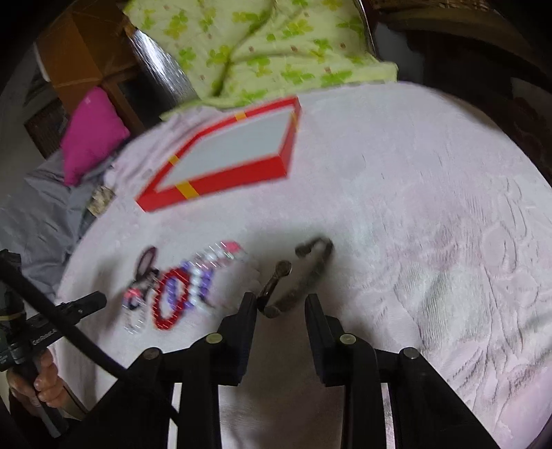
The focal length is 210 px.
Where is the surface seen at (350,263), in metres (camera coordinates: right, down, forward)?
(0.054, 0.015, 0.156)

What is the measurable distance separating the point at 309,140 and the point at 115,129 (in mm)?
790

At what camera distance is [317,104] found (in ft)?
1.21

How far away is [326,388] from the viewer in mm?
109

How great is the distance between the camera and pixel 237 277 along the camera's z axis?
0.589 feet

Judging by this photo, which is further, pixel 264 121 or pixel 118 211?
pixel 118 211

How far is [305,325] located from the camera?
0.14 m

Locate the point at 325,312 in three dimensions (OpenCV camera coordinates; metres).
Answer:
(0.032, 0.048, 0.140)

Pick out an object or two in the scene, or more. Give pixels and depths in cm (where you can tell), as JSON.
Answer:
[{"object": "box", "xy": [221, 180], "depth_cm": 24.4}, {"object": "cloth", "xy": [414, 207], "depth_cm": 16.5}, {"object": "tilted bangle", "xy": [311, 273]}]

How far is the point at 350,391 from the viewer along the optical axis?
5.2cm

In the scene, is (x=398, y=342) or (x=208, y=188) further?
(x=208, y=188)

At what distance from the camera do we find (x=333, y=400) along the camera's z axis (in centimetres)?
10.3

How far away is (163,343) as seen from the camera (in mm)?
164

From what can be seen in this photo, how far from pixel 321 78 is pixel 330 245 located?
0.55m

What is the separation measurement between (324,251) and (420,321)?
0.09 m

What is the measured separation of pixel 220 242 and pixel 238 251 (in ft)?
0.10

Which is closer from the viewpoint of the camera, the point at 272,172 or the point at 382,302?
the point at 382,302

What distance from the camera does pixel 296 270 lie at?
16.6 centimetres
